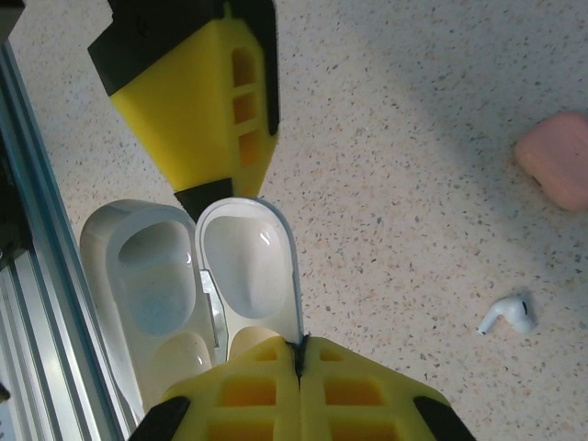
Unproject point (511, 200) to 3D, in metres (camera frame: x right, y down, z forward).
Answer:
(0.144, -0.016, 0.239)

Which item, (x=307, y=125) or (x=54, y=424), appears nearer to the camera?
(x=307, y=125)

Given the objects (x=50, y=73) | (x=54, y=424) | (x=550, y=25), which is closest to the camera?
(x=550, y=25)

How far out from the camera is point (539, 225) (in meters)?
0.231

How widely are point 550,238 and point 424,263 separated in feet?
0.259

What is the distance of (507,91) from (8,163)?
1.634 ft

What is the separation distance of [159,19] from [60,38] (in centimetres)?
45.4

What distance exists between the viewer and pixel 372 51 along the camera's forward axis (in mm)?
291

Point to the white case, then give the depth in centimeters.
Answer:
(248, 262), 8.3 centimeters

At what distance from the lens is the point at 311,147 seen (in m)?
0.292

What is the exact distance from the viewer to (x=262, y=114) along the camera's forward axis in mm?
106

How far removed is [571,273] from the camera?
22.0 cm

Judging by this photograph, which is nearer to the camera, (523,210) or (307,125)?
(523,210)

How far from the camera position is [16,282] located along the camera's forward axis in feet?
1.201

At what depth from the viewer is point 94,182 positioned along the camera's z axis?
36.1 centimetres

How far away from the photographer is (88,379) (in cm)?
31.6

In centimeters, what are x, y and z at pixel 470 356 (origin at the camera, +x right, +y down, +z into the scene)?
(11.3, 8.5, 22.9)

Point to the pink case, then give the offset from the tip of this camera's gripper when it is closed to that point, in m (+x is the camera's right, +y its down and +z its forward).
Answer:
(556, 161), offset (0.158, -0.073, 0.124)
